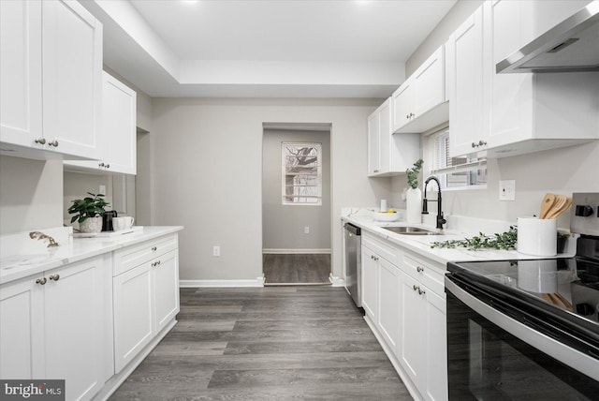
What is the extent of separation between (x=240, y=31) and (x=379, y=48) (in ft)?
4.76

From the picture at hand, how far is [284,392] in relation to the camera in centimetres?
170

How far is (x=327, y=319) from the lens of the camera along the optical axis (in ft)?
8.78

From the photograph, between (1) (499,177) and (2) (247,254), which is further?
(2) (247,254)

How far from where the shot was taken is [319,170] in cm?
575

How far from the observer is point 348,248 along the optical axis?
320 centimetres

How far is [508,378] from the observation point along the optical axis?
2.68 feet

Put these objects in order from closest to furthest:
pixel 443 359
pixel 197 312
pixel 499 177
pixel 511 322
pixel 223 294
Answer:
pixel 511 322, pixel 443 359, pixel 499 177, pixel 197 312, pixel 223 294

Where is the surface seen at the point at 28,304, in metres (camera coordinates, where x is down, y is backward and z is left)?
(0.42, -1.15, 1.09)

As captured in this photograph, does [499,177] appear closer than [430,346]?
No

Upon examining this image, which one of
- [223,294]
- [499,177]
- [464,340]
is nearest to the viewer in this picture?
[464,340]

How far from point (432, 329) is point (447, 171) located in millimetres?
1570

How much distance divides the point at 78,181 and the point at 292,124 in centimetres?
246

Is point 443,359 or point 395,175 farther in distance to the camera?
point 395,175

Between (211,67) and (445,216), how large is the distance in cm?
293

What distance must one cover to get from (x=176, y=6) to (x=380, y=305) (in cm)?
292

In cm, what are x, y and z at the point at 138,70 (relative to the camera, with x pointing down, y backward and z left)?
(-132, -290, 164)

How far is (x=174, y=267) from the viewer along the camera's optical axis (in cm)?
256

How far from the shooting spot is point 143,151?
367 centimetres

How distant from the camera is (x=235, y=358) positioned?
2047 millimetres

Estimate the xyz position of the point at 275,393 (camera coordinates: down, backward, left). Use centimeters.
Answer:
(114, -169, 14)

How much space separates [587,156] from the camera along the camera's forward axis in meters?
1.26

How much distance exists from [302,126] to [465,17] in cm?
234
